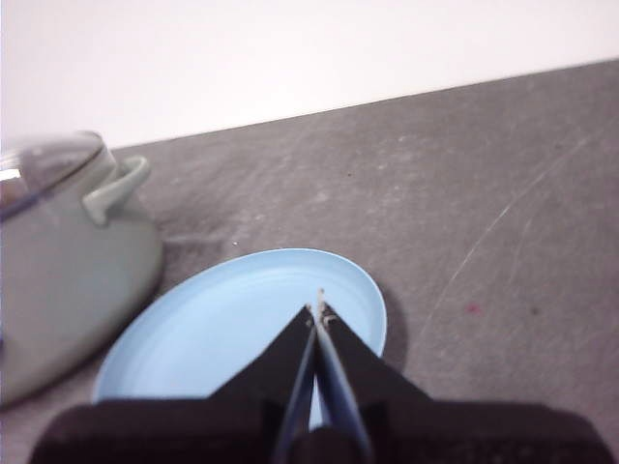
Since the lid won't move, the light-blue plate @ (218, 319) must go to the left in the image to meet it.
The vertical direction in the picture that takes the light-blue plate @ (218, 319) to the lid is up.
